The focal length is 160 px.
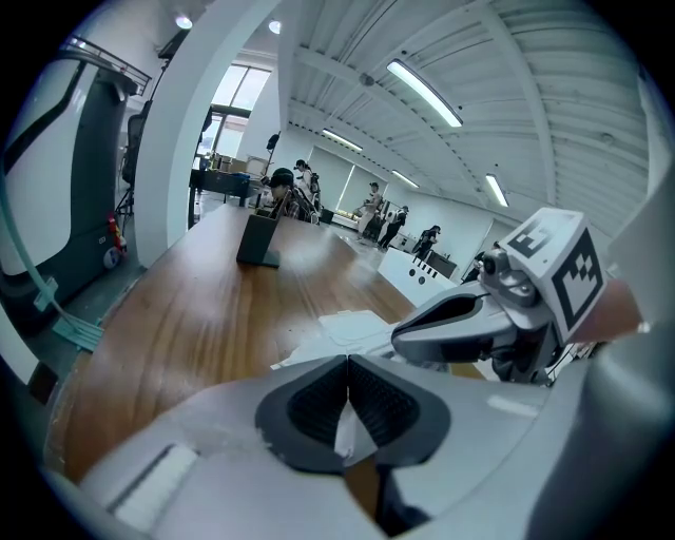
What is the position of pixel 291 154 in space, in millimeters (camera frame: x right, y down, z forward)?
(-1640, -3915, 4400)

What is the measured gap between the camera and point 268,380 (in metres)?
0.07

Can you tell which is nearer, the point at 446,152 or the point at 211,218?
the point at 211,218

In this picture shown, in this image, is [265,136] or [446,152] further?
[265,136]

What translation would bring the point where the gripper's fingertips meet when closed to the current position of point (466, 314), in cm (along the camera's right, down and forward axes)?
(9.9, -1.8, 0.4)

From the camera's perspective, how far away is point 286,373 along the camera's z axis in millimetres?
76

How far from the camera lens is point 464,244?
3.89 m

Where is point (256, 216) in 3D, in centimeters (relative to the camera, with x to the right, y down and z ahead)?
(-15.3, -10.3, 25.9)

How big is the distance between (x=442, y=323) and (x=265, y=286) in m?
0.26

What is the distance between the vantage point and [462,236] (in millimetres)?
3936

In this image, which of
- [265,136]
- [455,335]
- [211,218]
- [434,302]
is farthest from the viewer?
[265,136]

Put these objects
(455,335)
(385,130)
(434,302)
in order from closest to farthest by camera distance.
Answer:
(455,335)
(434,302)
(385,130)

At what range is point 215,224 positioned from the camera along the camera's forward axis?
39.6 cm

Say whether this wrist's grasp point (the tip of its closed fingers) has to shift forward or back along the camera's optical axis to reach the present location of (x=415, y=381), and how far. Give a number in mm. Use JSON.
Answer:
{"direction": "back", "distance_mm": 43}

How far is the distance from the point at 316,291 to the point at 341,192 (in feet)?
18.12

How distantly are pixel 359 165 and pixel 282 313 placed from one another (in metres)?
5.93

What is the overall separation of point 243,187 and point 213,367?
52.05 inches

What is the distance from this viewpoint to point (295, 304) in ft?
0.83

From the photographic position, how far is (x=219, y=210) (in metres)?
0.52

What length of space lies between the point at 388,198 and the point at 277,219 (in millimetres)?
6031

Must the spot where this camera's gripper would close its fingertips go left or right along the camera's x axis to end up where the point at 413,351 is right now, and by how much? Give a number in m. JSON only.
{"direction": "right", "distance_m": 0.057}

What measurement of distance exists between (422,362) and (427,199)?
6061 millimetres

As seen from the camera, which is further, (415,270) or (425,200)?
(425,200)

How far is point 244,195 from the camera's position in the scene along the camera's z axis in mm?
1046

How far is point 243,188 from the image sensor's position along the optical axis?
3.330 feet

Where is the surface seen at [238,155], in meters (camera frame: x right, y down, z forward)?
(-3.412, -3.928, 4.041)

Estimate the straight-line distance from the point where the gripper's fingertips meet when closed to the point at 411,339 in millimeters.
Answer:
57
